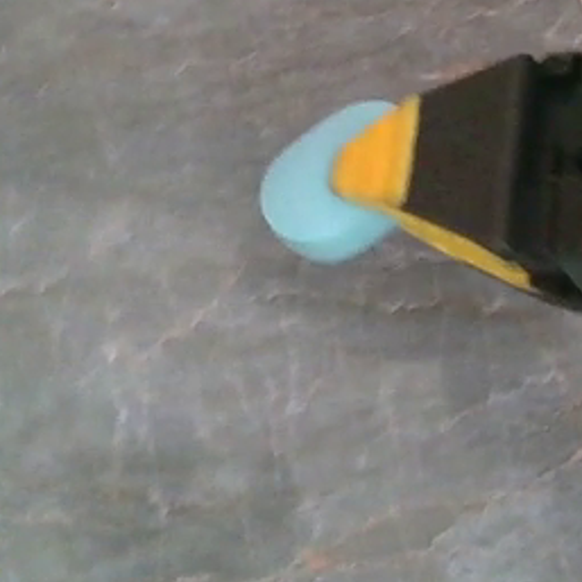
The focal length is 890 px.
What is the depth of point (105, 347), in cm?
32.6
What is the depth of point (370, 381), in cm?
34.8
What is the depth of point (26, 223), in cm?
32.9
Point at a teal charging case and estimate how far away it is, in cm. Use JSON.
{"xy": [313, 204], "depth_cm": 29.9}
